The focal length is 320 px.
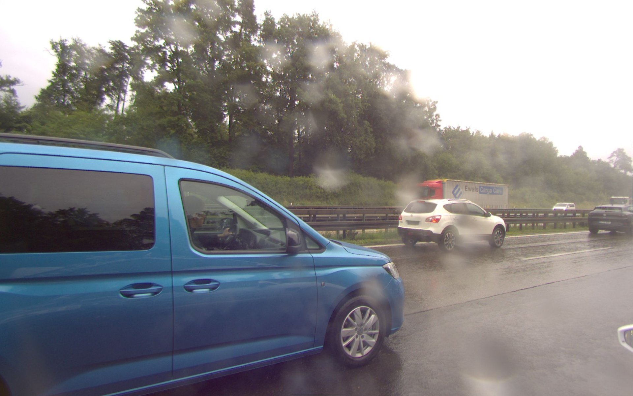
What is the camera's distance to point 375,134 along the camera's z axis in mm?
61959

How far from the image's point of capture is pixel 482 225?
432 inches

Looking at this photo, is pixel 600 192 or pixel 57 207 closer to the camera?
pixel 57 207

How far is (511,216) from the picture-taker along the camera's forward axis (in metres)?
17.6

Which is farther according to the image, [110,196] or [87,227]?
[110,196]

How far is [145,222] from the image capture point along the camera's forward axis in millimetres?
2240

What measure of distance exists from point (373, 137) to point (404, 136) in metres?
6.95

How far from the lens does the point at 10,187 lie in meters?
1.75

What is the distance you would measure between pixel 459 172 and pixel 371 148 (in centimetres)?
3341

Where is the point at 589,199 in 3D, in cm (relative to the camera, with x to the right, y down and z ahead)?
(1456, -6, 1745)

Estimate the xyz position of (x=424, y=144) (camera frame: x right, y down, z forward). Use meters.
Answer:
(20.30, -10.33, 62.68)

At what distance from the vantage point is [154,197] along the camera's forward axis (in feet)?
7.32

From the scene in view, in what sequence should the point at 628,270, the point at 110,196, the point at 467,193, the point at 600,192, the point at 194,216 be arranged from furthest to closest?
the point at 467,193
the point at 600,192
the point at 628,270
the point at 194,216
the point at 110,196

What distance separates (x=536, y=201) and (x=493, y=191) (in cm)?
4543

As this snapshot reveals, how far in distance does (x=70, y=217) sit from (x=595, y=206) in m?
22.9

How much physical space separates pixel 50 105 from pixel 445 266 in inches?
2671

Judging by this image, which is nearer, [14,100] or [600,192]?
[600,192]

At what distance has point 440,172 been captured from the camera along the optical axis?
250 ft

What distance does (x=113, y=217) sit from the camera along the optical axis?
2036 millimetres

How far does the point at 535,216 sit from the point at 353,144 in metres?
30.9

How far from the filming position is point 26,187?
1715 millimetres

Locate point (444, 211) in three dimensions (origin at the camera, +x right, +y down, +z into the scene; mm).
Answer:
(3885, 328, 10050)

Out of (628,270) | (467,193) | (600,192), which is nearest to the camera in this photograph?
(628,270)
